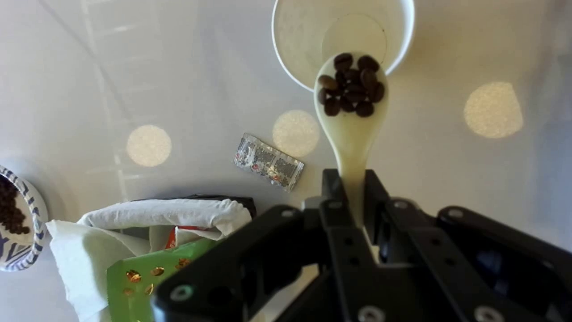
Which of the paper cup at (295,48) or the blue-patterned plate at (38,210) is the shorter distance from the camera? -> The paper cup
Depth to the small silver packet at (268,161), please. -> 35.2cm
Would you mind estimating how wide the small silver packet at (268,161) is? -> 3.4cm
How long is the small silver packet at (268,161) physically? -> 7.5cm
What is the direct line distance between the paper cup at (295,48) and the cream-white plastic spoon at (352,142)? -> 11.1cm
